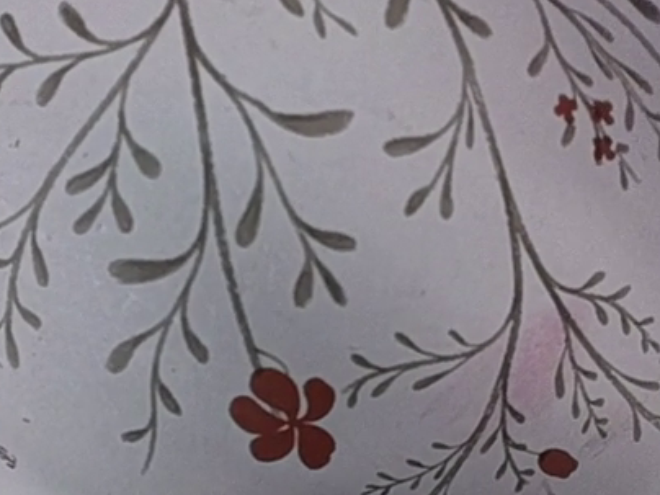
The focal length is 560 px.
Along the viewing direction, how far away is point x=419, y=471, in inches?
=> I'd say 3.4 inches.
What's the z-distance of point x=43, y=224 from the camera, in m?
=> Close to 0.079 meters.
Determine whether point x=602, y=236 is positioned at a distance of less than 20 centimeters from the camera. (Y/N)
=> Y.
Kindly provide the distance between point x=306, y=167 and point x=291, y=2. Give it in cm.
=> Just about 2.4 centimeters.
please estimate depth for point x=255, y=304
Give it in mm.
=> 82 millimeters from the camera.
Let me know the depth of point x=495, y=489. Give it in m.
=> Maybe 0.088 meters.
